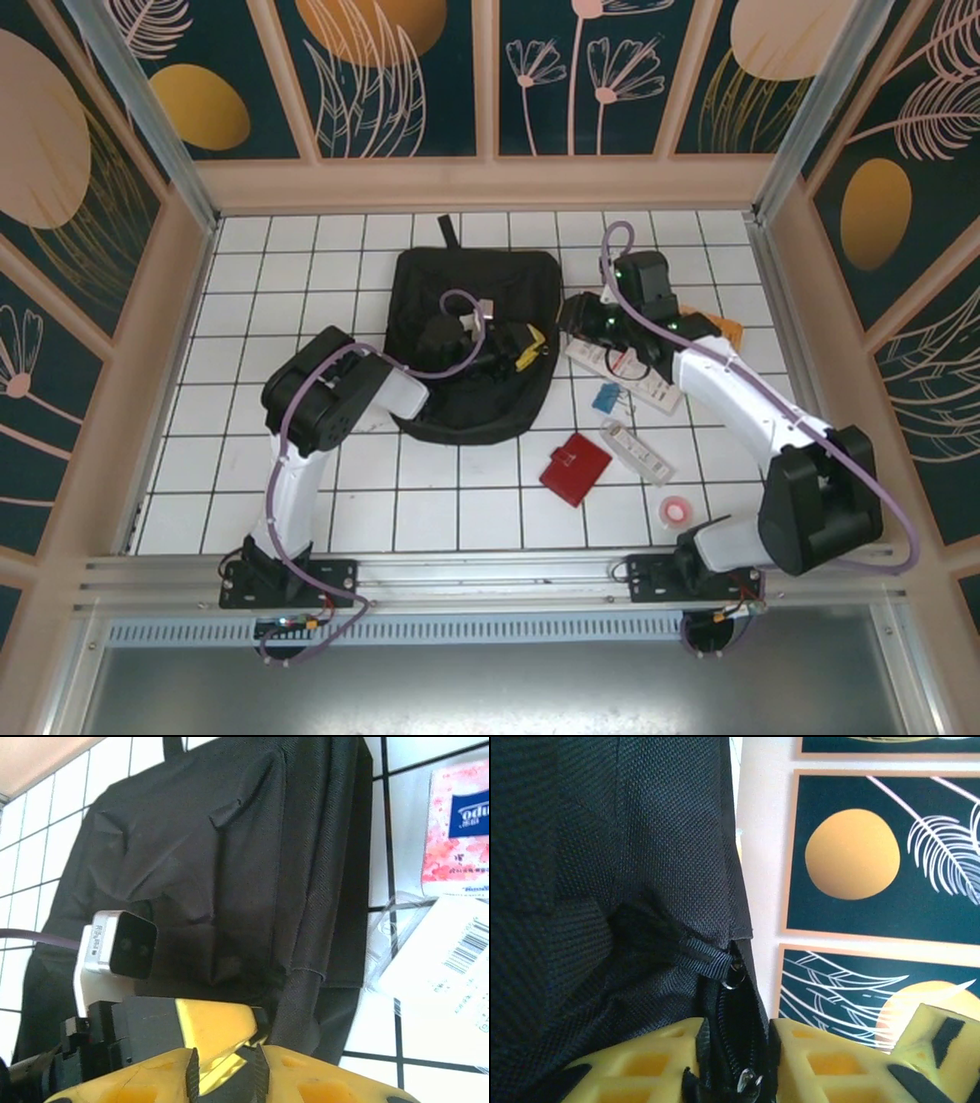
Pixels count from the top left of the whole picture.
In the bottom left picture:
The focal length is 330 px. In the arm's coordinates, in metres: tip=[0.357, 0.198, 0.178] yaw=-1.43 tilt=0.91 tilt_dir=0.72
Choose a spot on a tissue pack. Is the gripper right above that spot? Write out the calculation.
Tissue pack: pixel (458, 828)
Where the gripper would land: (367, 1041)
Offset right in the image ~ 0.071 m
Offset up in the image ~ 0.114 m
Image right, in the arm's axes = (cos(yaw), sin(yaw)) = (cos(-1.43), sin(-1.43)) = (0.140, -0.990)
Image up, in the arm's axes = (-sin(yaw), cos(yaw)) = (0.990, 0.140)
Move = offset right * image right + offset up * image up = 0.071 * (0.140, -0.990) + 0.114 * (0.990, 0.140) = (0.123, -0.054) m
Target = tip + move = (0.357, 0.198) + (0.123, -0.054) = (0.480, 0.144) m
Distance to move = sqrt(0.123**2 + (-0.054)**2) = 0.134 m
Lined up (within 0.02 m)? 0.134 >= 0.02, so no
